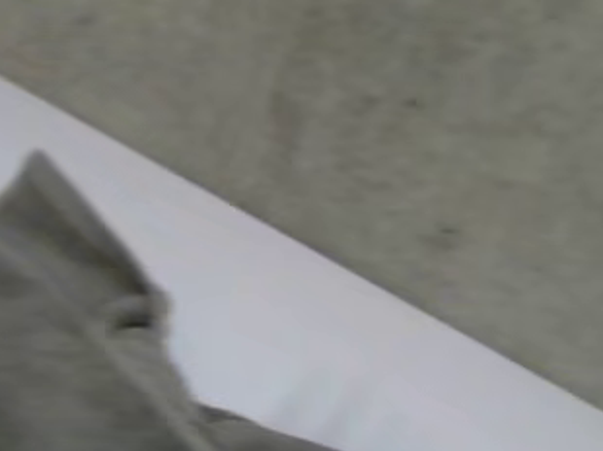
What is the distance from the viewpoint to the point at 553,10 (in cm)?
61.1

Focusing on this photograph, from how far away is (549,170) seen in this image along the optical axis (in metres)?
0.64

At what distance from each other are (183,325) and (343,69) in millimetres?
287

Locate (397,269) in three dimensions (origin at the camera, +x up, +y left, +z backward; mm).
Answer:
(-39, -88, -715)

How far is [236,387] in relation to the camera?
0.49 metres

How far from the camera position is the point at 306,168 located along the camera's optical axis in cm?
72.3

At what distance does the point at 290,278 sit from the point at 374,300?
0.08 m

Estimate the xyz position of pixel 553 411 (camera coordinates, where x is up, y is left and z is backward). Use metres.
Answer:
(-0.150, -0.205, -0.639)

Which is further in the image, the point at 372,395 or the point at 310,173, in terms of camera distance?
the point at 310,173

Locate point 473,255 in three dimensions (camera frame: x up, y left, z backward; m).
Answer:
(-0.026, -0.152, -0.685)

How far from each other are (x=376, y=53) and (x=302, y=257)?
0.20 metres

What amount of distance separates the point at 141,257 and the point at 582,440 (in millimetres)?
372

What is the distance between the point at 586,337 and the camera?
26.27 inches

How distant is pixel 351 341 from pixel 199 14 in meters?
0.34

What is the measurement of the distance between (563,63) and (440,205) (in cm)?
15.9

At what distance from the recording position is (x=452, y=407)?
581mm

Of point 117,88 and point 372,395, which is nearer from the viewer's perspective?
point 372,395

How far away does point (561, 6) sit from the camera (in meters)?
0.61

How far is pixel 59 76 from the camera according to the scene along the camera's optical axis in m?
0.80

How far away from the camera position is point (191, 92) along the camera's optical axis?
0.75m

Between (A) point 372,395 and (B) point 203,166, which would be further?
(B) point 203,166
